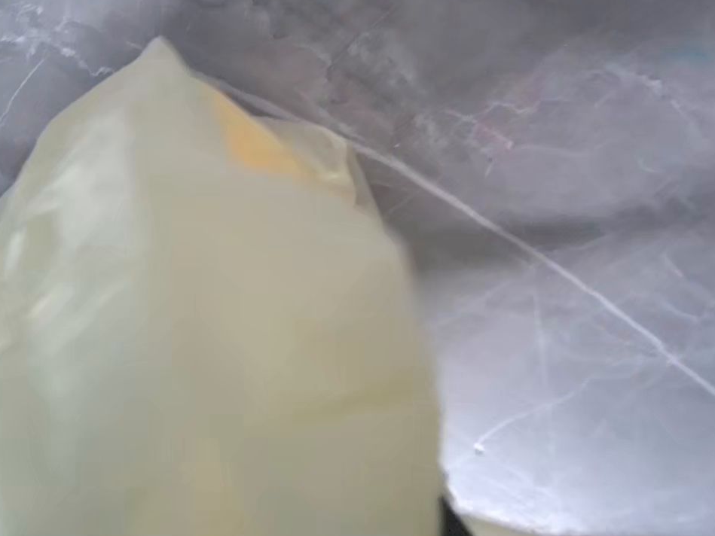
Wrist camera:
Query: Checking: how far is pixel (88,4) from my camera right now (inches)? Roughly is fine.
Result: 10in
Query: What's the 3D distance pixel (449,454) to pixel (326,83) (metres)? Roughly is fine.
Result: 0.16m
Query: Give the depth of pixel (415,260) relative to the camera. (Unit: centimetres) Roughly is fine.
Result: 22cm
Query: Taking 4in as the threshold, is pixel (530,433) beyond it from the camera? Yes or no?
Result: Yes
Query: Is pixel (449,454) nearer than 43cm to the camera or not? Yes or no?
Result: Yes
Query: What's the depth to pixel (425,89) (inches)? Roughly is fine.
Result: 8in
